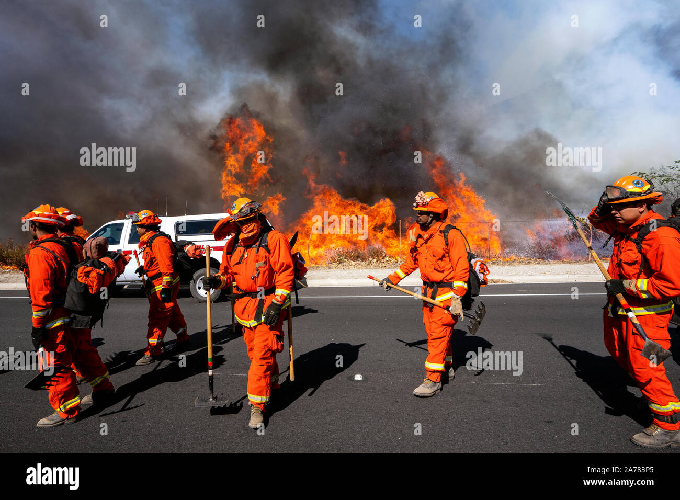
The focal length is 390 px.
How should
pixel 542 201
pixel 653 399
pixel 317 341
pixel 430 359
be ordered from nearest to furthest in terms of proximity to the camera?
pixel 653 399 < pixel 430 359 < pixel 317 341 < pixel 542 201

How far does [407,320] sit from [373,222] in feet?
38.0

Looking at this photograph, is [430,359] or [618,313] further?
[430,359]

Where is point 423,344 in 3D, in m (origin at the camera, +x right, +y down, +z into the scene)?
(1.14, 1.29, 5.35)

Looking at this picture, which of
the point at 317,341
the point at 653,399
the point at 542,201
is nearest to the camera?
the point at 653,399

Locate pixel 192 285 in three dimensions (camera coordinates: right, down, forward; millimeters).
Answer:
(-3491, 834, 9219)

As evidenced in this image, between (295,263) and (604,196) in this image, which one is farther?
(295,263)

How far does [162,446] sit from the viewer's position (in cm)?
292

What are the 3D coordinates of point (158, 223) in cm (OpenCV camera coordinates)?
(-242, -36, 521)

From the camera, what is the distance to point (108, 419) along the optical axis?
11.0ft

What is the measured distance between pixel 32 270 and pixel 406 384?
3459 mm

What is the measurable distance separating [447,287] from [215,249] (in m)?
6.84

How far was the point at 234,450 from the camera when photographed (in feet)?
9.39

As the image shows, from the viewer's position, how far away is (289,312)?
3.69 m

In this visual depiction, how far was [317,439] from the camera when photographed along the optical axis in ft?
9.86

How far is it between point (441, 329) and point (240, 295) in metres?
1.88

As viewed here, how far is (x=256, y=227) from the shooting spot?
3322 mm

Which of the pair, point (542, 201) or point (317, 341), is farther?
point (542, 201)

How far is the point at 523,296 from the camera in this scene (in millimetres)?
8789

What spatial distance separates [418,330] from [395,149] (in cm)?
1782

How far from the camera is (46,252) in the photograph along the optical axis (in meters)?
3.09

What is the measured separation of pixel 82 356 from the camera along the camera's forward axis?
137 inches

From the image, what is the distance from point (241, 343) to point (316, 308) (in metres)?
2.65
